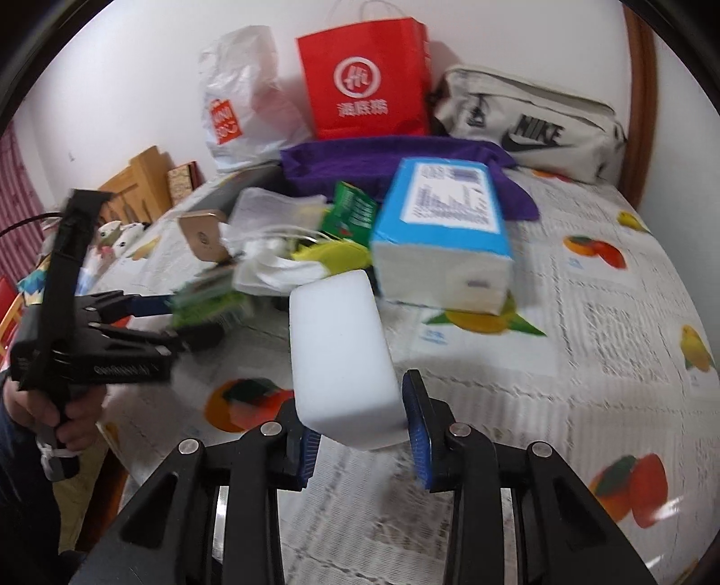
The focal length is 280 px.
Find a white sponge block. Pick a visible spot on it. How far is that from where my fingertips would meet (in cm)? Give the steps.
Where the fingertips would meet: at (368, 382), depth: about 12.9 cm
White sponge block: at (348, 397), depth: about 7.0 cm
Forward = object depth - fingertip depth = 7.0 - 12.9 = -5.9 cm
Right of the fingertips: about -0.6 cm
Down from the fingertips: about -1.3 cm
Straight-line distance = sqrt(forward^2 + right^2 + down^2) = sqrt((-5.9)^2 + (-0.6)^2 + (-1.3)^2) = 6.1 cm
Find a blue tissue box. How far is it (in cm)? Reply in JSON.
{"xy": [438, 242], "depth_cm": 15.6}
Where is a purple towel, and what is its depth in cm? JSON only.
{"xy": [368, 163], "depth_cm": 41.2}
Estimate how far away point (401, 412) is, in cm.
7.8
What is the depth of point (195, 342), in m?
0.165
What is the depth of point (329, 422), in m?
0.072
